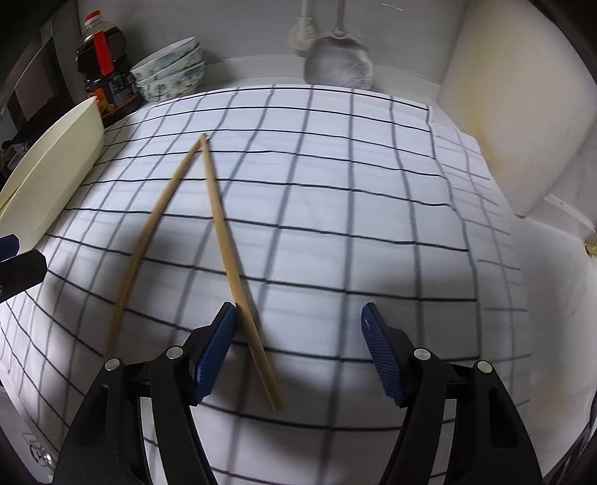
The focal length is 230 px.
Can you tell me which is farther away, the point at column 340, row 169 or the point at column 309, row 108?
point at column 309, row 108
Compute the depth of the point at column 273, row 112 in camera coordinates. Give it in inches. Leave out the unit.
8.4
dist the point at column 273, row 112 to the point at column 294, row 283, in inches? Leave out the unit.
7.5
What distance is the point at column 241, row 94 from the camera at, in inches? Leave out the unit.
8.8
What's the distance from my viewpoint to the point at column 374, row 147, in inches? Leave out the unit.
7.7
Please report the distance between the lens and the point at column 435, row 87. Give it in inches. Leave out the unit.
10.7
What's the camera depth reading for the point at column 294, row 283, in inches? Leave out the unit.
5.2
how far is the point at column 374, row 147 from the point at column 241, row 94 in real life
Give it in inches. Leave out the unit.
6.8
